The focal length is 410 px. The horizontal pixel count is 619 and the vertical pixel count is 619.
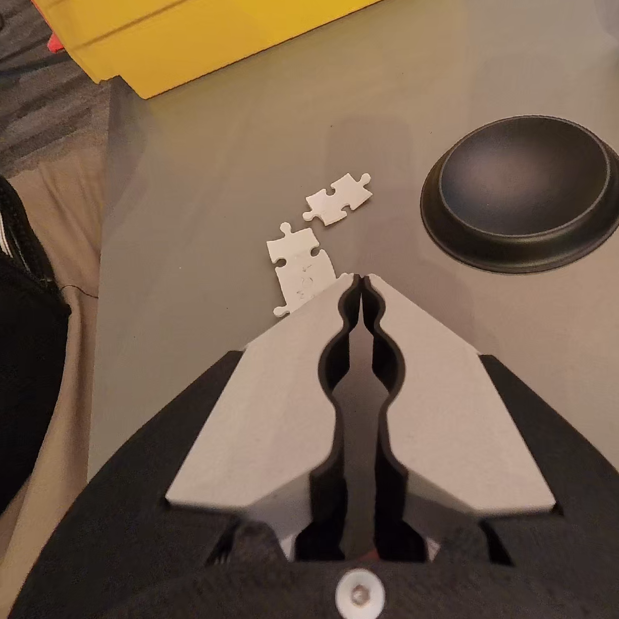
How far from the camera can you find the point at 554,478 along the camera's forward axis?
6.3 cm

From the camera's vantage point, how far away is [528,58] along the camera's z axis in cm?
22.1

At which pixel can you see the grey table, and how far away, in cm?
(557, 358), 14.4 cm

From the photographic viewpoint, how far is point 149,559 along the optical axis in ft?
0.19

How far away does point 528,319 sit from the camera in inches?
6.09

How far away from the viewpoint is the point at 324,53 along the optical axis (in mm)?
296

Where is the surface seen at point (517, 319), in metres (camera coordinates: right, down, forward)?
(0.086, 0.004, 0.157)

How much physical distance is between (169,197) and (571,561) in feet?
0.93

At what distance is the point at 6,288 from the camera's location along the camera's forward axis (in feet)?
0.81

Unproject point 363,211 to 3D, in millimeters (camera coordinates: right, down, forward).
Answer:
(30, -52, 215)

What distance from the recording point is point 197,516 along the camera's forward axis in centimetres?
6.5

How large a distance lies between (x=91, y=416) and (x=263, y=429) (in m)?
0.17

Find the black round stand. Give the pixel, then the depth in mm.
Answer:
(524, 196), 168 mm

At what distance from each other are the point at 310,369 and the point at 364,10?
12.59 inches

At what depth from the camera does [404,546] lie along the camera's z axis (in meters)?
0.14
